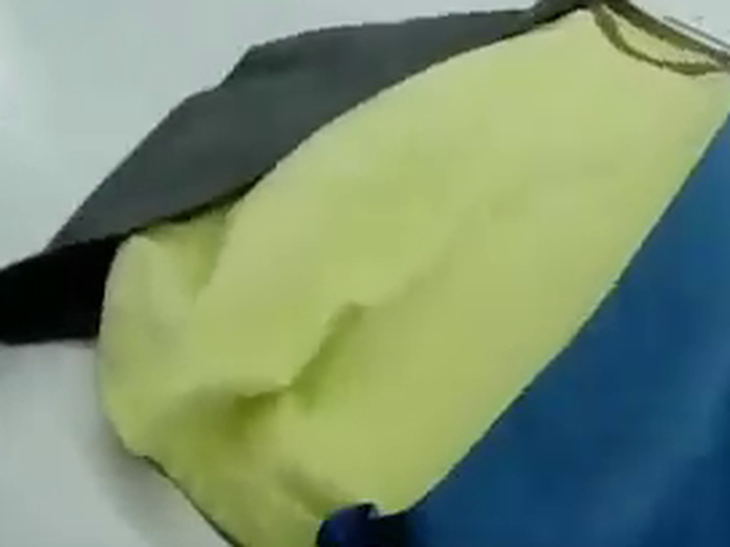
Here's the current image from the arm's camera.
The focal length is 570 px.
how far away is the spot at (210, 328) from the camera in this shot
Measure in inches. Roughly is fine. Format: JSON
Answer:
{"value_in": 6}
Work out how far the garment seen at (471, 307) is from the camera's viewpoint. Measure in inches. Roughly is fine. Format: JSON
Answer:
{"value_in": 8}
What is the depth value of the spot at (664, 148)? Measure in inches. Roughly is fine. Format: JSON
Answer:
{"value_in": 10}
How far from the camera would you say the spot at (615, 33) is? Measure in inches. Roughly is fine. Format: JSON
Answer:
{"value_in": 14}
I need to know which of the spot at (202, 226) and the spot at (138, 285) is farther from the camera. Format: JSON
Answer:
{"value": "spot at (202, 226)"}
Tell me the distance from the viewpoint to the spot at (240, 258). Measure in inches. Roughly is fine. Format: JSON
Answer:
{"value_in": 7}
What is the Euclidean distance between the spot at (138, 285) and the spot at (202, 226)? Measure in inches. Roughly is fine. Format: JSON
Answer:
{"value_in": 2}
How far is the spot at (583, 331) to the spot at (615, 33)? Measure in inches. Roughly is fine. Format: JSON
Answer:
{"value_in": 11}
